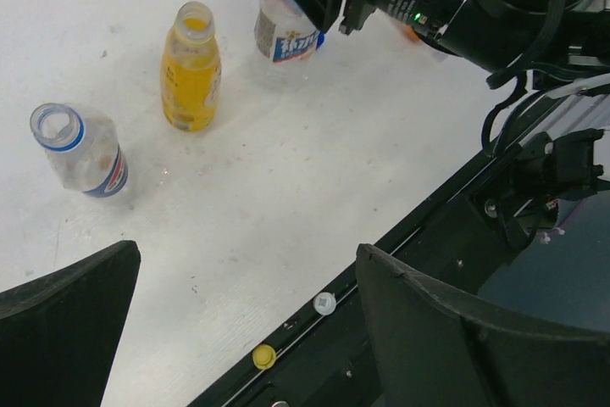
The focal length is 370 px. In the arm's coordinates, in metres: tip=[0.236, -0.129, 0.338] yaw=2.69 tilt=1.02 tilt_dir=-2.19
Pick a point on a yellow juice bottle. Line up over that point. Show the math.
Yellow juice bottle: pixel (191, 72)
Spot straight below the gripper: (191, 249)
Error right in the image ≈ -0.015 m
Error up in the image ≈ 0.154 m
Image right, in the arm's axes = (cos(yaw), sin(yaw)) = (cos(2.69), sin(2.69)) = (-0.900, 0.436)
Image up, in the arm's axes = (-sin(yaw), cos(yaw)) = (-0.436, -0.900)
Move = error right · image right + error up · image up = -0.015 · (-0.900, 0.436) + 0.154 · (-0.436, -0.900) = (-0.054, -0.145) m
Goal = tip + move = (0.236, -0.129) + (-0.054, -0.145) = (0.182, -0.274) m
Distance to move = √((-0.054)² + (-0.145)²) = 0.155 m
Already lined up (within 0.02 m)? 0.155 ≥ 0.02, so no
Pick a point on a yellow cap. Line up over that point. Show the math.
Yellow cap: pixel (265, 357)
Spot straight below the gripper: (191, 249)
Error right in the image ≈ 0.100 m
Error up in the image ≈ -0.139 m
Image right, in the arm's axes = (cos(yaw), sin(yaw)) = (cos(2.69), sin(2.69)) = (-0.900, 0.436)
Image up, in the arm's axes = (-sin(yaw), cos(yaw)) = (-0.436, -0.900)
Move = error right · image right + error up · image up = 0.100 · (-0.900, 0.436) + (-0.139) · (-0.436, -0.900) = (-0.029, 0.169) m
Goal = tip + move = (0.236, -0.129) + (-0.029, 0.169) = (0.207, 0.040) m
Distance to move = √((-0.029)² + 0.169²) = 0.171 m
Already lined up (within 0.02 m)? 0.171 ≥ 0.02, so no
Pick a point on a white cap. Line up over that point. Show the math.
White cap: pixel (324, 302)
Spot straight below the gripper: (191, 249)
Error right in the image ≈ 0.183 m
Error up in the image ≈ -0.071 m
Image right, in the arm's axes = (cos(yaw), sin(yaw)) = (cos(2.69), sin(2.69)) = (-0.900, 0.436)
Image up, in the arm's axes = (-sin(yaw), cos(yaw)) = (-0.436, -0.900)
Move = error right · image right + error up · image up = 0.183 · (-0.900, 0.436) + (-0.071) · (-0.436, -0.900) = (-0.134, 0.144) m
Goal = tip + move = (0.236, -0.129) + (-0.134, 0.144) = (0.102, 0.015) m
Distance to move = √((-0.134)² + 0.144²) = 0.197 m
Already lined up (within 0.02 m)? 0.197 ≥ 0.02, so no
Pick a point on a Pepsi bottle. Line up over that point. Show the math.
Pepsi bottle: pixel (75, 155)
Spot straight below the gripper: (191, 249)
Error right in the image ≈ -0.094 m
Error up in the image ≈ 0.064 m
Image right, in the arm's axes = (cos(yaw), sin(yaw)) = (cos(2.69), sin(2.69)) = (-0.900, 0.436)
Image up, in the arm's axes = (-sin(yaw), cos(yaw)) = (-0.436, -0.900)
Move = error right · image right + error up · image up = -0.094 · (-0.900, 0.436) + 0.064 · (-0.436, -0.900) = (0.057, -0.099) m
Goal = tip + move = (0.236, -0.129) + (0.057, -0.099) = (0.293, -0.228) m
Distance to move = √(0.057² + (-0.099)²) = 0.114 m
Already lined up (within 0.02 m)? 0.114 ≥ 0.02, so no
